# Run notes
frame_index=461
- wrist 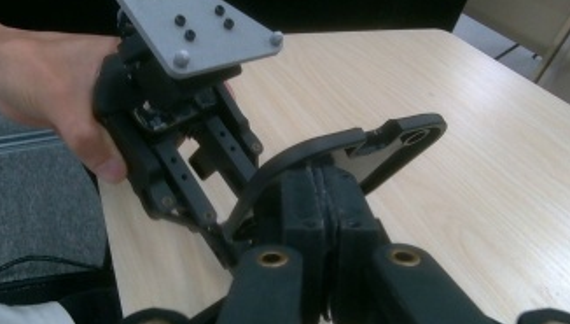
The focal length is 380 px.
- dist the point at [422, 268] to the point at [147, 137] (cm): 15.8
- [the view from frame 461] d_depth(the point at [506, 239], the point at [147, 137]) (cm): 12.0
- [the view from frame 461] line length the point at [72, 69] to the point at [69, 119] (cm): 3.1
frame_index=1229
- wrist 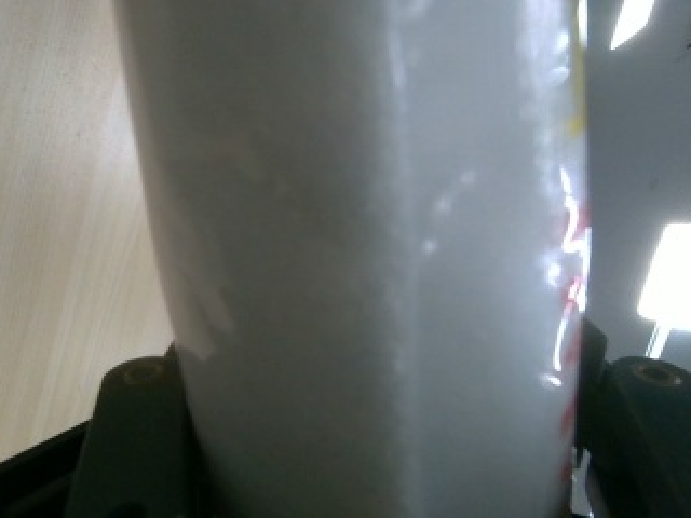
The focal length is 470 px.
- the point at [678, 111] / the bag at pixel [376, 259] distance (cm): 345.8
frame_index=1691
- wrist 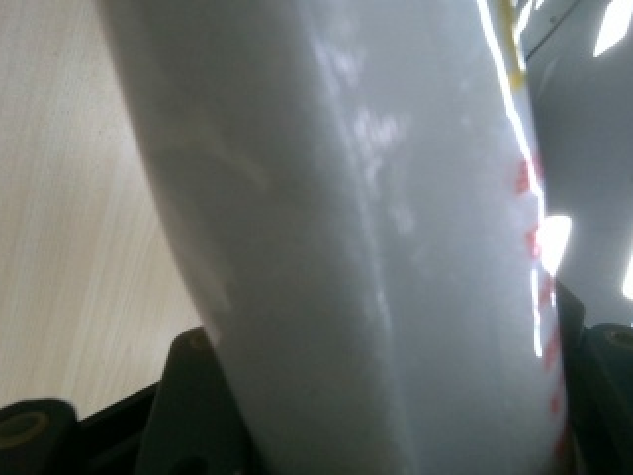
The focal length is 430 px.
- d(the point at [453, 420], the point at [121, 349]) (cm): 29.8
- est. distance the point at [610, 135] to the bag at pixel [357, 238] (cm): 329.1
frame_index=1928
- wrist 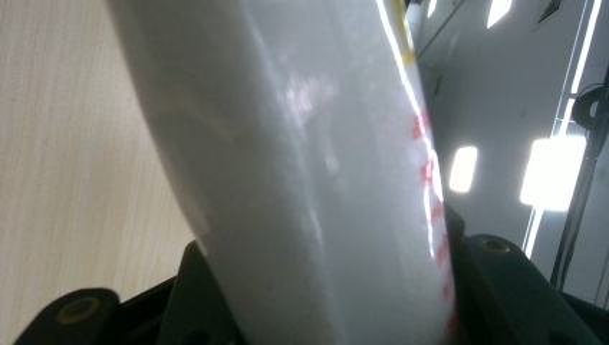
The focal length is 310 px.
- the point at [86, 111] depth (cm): 18.4
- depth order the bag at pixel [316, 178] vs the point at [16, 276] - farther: point at [16, 276]
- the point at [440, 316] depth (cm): 6.3
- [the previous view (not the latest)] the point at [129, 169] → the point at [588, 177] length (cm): 304.3
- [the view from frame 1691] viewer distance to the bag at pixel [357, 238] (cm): 5.3
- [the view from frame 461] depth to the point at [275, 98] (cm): 41.2
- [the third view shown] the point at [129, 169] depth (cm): 26.0
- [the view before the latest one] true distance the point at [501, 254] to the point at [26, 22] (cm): 19.3
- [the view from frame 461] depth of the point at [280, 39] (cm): 17.4
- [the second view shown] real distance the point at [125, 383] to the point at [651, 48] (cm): 355.8
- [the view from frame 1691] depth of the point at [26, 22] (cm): 16.9
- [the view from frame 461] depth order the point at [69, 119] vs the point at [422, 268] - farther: point at [69, 119]
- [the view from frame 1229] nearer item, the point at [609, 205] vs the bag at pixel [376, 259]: bag at pixel [376, 259]
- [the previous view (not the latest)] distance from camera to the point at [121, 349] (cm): 30.9
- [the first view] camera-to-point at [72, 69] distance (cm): 19.3
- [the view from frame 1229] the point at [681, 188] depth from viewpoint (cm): 272.6
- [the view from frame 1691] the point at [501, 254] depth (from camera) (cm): 5.8
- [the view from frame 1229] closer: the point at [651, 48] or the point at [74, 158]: point at [74, 158]
